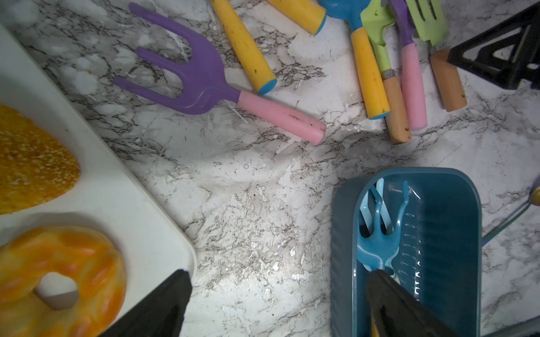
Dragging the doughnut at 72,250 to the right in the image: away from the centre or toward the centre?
toward the centre
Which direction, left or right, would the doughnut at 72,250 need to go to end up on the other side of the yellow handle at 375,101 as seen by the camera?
right
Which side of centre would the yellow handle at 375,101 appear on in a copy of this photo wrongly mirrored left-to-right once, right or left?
left
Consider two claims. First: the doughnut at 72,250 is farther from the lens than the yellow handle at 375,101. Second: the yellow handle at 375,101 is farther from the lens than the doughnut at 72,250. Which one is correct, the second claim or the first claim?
the second claim
